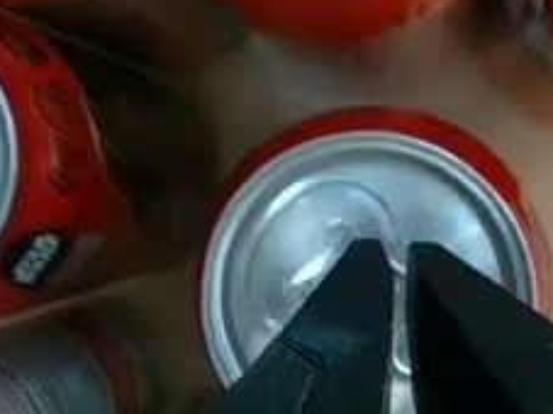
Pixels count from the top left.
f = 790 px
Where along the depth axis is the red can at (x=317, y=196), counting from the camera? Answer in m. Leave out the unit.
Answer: 0.129
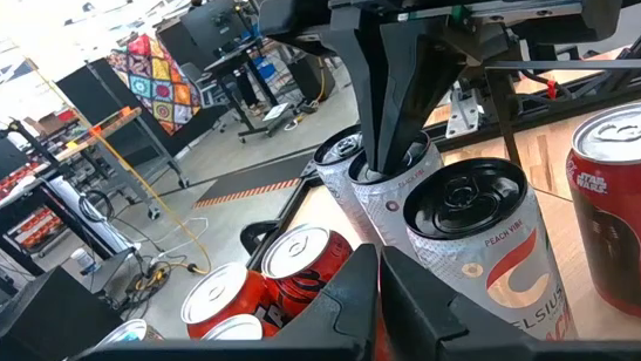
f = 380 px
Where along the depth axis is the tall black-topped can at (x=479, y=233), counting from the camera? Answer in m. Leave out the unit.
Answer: 0.142
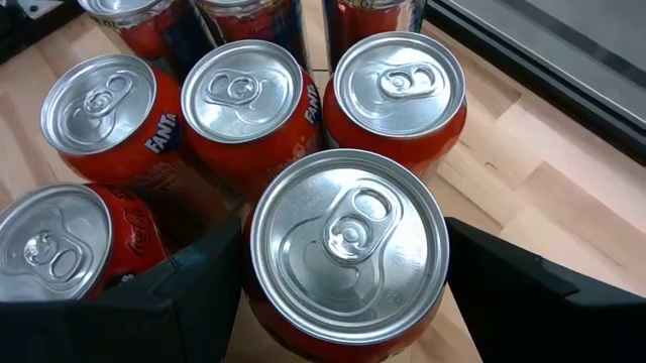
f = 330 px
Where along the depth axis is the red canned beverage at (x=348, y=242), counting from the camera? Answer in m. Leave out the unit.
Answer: 0.086
